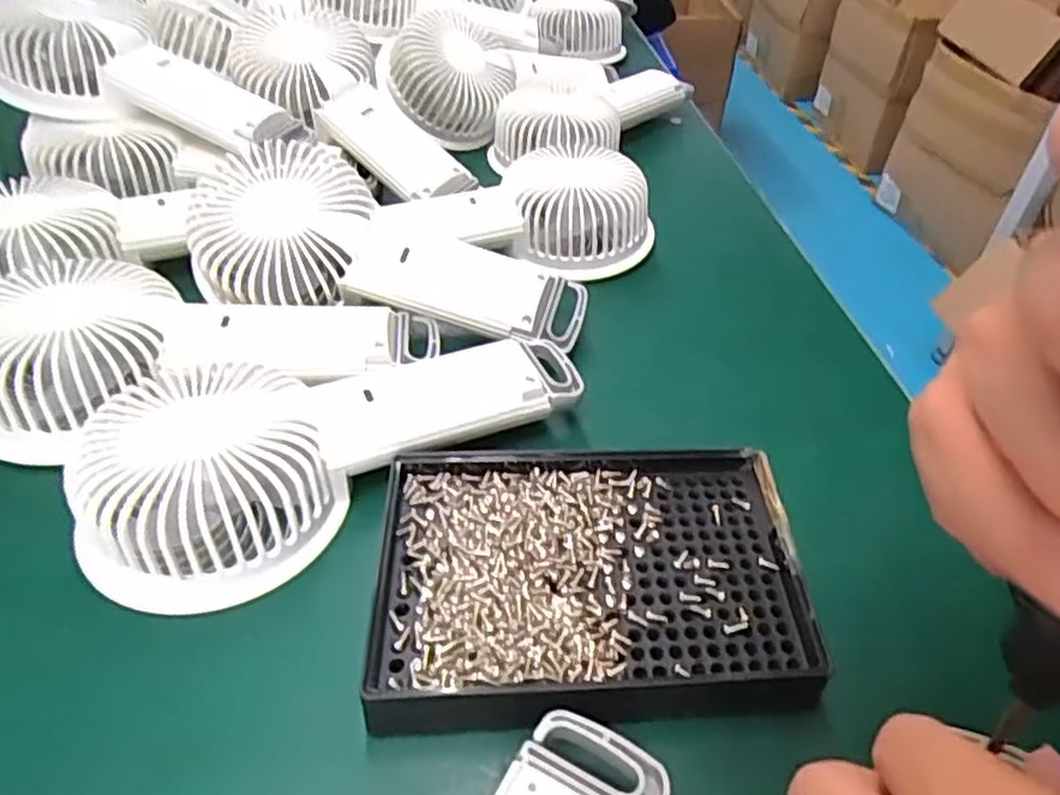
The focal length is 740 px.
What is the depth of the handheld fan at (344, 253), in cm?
33.9
